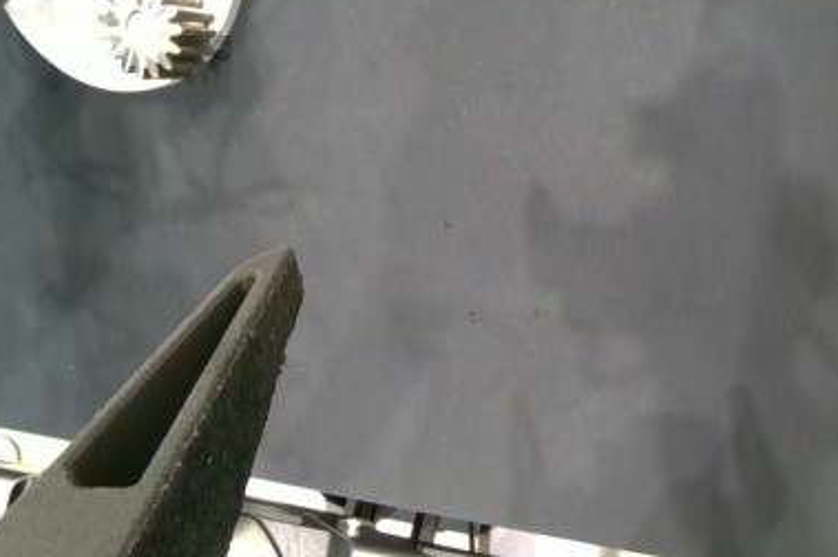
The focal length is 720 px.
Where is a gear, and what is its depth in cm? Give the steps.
Position in the image: (158, 23)
Edge pixels: (100, 17), (212, 43)
Size in the image = sqrt((212 - 100)^2 + (43 - 17)^2) = 115 px
Physical size ≈ 4.7 cm
Distance = focal length * physical size / size in the image = 720 * 4.7 / 115 = 29.4 cm
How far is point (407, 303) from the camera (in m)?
0.350
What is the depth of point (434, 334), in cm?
35.2
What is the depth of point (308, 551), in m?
0.481
